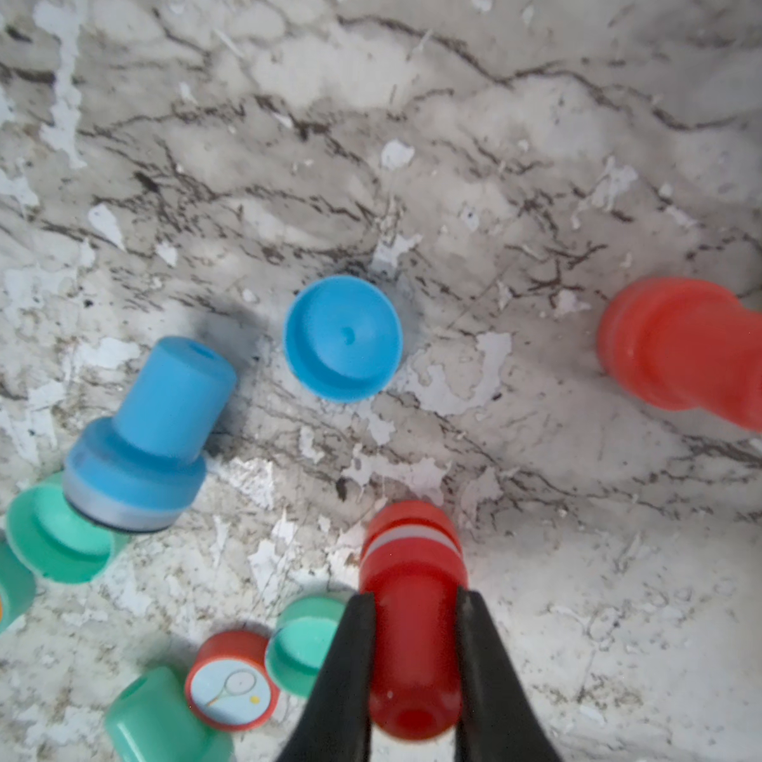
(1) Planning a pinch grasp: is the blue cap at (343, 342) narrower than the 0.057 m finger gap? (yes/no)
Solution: yes
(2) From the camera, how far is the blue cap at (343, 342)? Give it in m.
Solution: 0.101 m, roughly.
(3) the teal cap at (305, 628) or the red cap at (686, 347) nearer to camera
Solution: Looks like the red cap.
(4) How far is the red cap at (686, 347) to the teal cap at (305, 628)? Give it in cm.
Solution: About 11.4 cm, straight-line.
